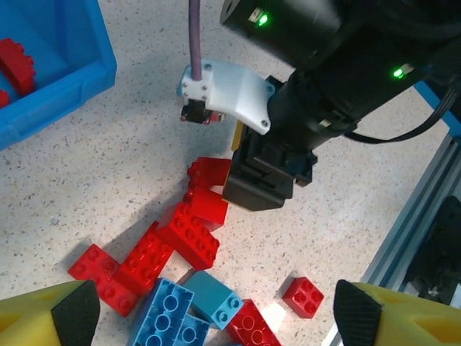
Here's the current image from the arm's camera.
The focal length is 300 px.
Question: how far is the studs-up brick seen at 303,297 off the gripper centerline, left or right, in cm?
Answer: Right 9.3 cm

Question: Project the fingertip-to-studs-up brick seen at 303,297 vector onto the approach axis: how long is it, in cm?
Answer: 16.9 cm

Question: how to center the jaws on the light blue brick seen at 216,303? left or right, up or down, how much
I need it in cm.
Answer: Right 0.0 cm / down 14.4 cm

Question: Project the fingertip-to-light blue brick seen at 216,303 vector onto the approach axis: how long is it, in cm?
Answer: 12.6 cm

